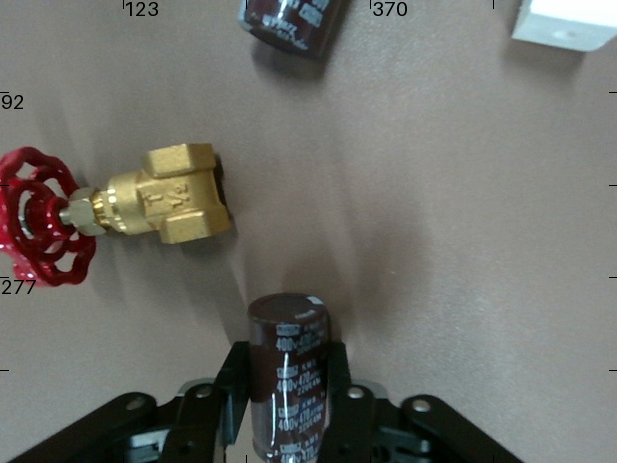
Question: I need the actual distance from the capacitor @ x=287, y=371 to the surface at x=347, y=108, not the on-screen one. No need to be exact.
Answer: Just about 10 centimeters.

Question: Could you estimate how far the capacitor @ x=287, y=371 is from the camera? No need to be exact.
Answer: It's 13 centimeters away.

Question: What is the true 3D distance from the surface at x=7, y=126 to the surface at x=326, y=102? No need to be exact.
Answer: Straight line: 14 centimeters.

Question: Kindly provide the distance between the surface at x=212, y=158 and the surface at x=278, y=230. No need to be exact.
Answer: My estimate is 4 centimeters.

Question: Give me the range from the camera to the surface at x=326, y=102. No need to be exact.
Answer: The surface at x=326, y=102 sits about 14 centimeters away.

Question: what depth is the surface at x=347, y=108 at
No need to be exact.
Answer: Maybe 14 centimeters.

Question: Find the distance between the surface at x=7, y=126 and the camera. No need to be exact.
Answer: It's roughly 16 centimeters from the lens.

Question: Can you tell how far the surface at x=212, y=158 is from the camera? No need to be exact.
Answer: About 14 centimeters from the camera.

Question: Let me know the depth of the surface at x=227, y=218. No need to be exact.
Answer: It's roughly 14 centimeters from the lens.

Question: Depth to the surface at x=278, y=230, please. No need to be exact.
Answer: Around 15 centimeters.

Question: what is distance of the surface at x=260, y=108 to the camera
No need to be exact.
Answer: Looks like 14 centimeters.

